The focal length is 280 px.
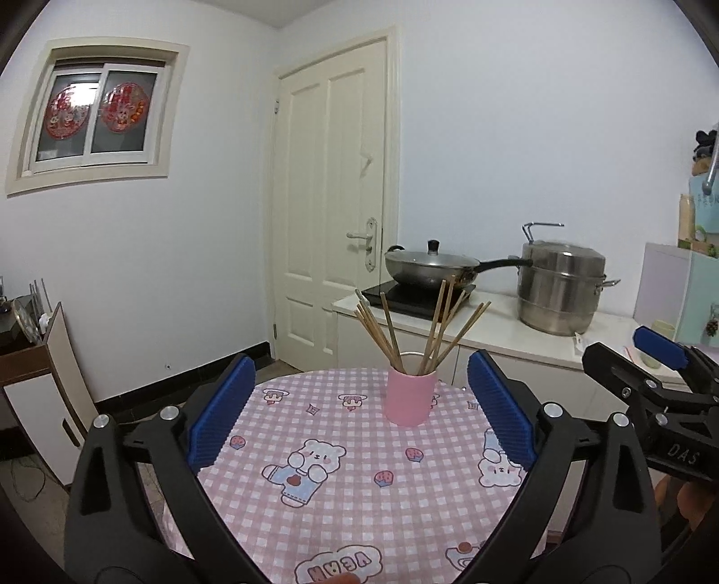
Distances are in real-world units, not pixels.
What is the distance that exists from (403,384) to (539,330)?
0.479 metres

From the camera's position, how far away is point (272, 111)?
1512 millimetres

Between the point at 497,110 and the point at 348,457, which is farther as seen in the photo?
the point at 497,110

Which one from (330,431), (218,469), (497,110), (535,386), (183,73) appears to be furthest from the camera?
(183,73)

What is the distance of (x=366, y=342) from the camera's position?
76.9 centimetres

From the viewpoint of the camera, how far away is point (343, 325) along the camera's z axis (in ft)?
2.655

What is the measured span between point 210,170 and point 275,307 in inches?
38.27

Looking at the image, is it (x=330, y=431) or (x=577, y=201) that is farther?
(x=577, y=201)

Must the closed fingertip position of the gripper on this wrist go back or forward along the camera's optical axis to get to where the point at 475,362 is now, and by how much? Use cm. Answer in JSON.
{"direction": "back", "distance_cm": 2.6}

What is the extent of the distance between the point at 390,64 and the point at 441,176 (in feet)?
2.077

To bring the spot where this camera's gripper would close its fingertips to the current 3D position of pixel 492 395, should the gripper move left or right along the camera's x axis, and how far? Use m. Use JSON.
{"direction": "right", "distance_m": 0.049}

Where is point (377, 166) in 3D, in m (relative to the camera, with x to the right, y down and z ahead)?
(0.072, -0.499, 1.189)

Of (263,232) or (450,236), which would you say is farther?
(263,232)

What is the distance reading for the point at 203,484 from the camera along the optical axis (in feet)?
0.809

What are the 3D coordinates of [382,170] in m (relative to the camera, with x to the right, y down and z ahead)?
(0.093, -0.475, 1.179)

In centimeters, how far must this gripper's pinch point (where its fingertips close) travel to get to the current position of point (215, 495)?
32.4

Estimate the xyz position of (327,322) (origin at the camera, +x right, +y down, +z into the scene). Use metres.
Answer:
(-0.190, 0.254, 1.540)

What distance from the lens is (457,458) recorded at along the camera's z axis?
1.079ft

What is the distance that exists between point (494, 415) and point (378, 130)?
1.288 m

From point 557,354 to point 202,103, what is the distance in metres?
1.942

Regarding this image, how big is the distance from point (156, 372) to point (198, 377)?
0.954 feet

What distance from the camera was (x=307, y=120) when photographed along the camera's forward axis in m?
1.387

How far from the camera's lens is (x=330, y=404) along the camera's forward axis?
46.6 cm

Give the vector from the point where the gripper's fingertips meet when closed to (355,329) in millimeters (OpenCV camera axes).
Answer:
(-17, 113, 656)

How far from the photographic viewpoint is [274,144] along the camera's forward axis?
1.560 metres

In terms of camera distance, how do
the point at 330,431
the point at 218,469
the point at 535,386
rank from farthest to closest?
the point at 535,386, the point at 330,431, the point at 218,469

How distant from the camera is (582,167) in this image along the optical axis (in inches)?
27.85
